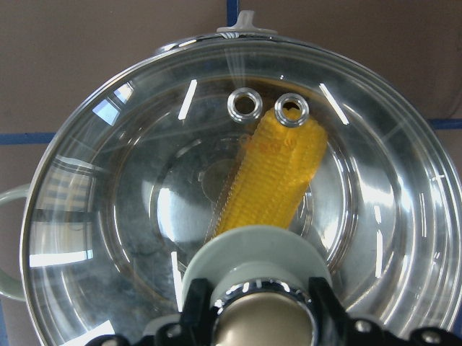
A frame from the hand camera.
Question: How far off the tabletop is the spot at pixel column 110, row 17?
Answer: 0mm

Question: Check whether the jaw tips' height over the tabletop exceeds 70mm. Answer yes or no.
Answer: Yes

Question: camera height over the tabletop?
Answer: 309mm

